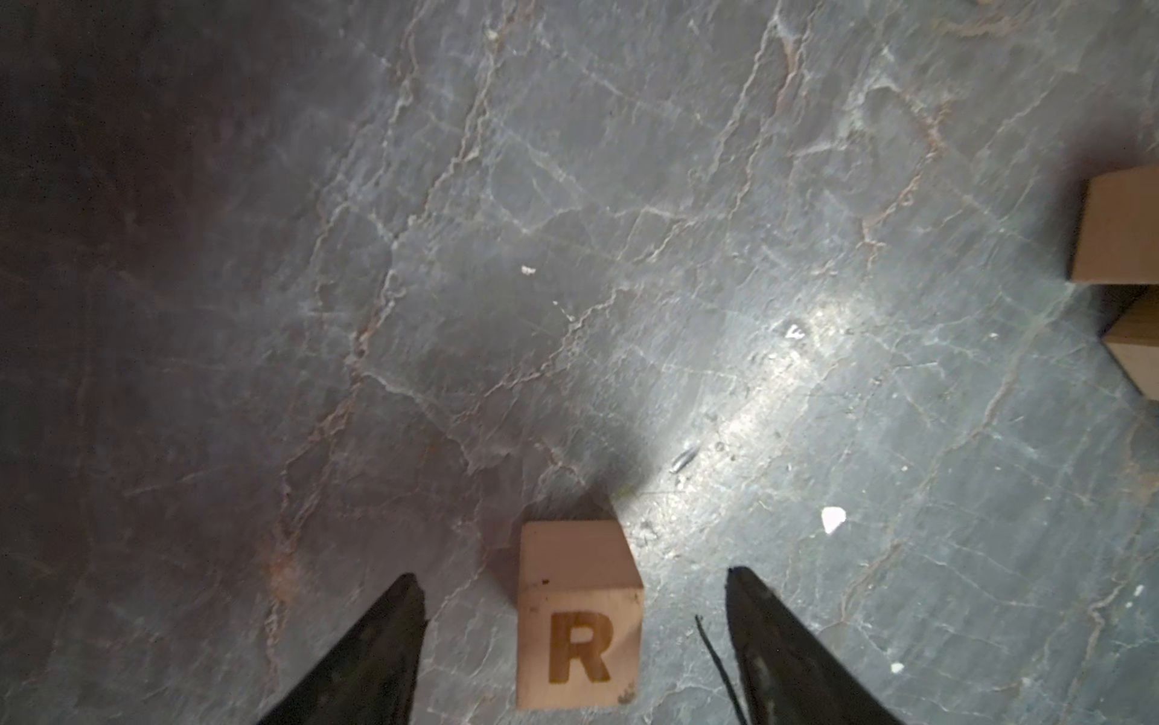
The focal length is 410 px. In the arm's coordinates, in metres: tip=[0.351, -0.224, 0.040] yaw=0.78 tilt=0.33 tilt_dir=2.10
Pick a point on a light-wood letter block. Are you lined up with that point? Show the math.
Light-wood letter block: pixel (581, 585)
Going straight down, the gripper lands at: (574, 579)
Gap right in the picture ≈ 0.002 m
Gap up in the picture ≈ -0.001 m
Picture right, in the arm's axes = (cos(yaw), sin(yaw)) = (cos(0.78), sin(0.78)) = (0.711, 0.703)
Picture up, in the arm's axes = (-sin(yaw), cos(yaw)) = (-0.703, 0.711)
Move = gap right · picture right + gap up · picture up = 0.002 · (0.711, 0.703) + (-0.001) · (-0.703, 0.711) = (0.002, 0.001) m
Goal = tip + move = (0.351, -0.224) + (0.002, 0.001) = (0.353, -0.223) m
Distance to move = √(0.002² + 0.001²) = 0.002 m
Lined up (within 0.02 m)? 0.002 < 0.02, so yes
